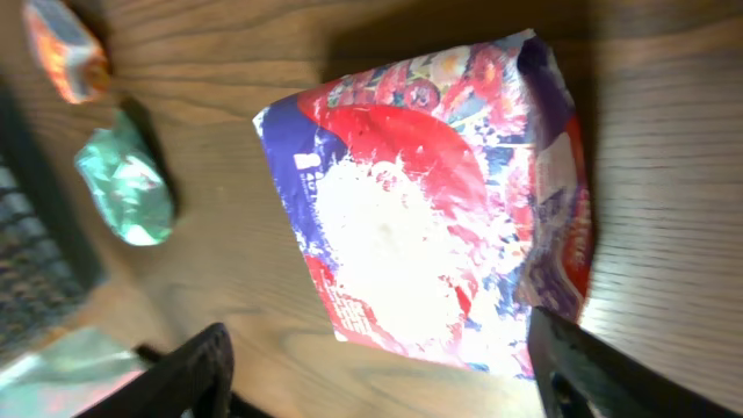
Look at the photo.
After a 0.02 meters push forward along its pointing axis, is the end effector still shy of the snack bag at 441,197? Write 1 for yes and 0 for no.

1

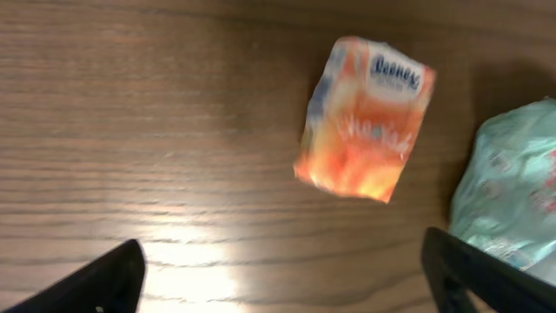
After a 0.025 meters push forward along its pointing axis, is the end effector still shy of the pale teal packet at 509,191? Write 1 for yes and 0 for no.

1

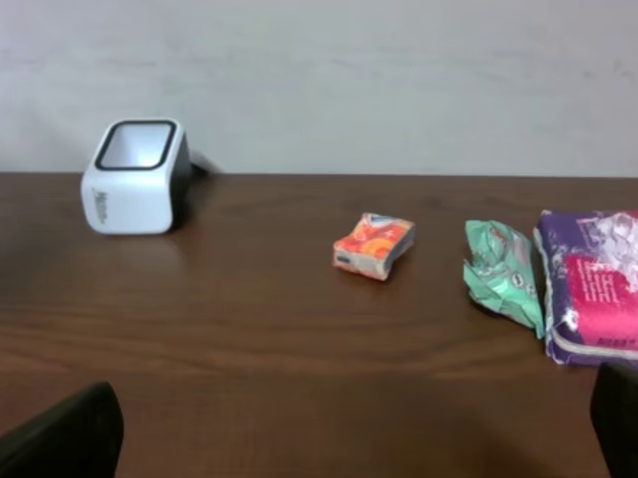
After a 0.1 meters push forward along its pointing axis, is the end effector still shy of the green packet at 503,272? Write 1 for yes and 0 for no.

1

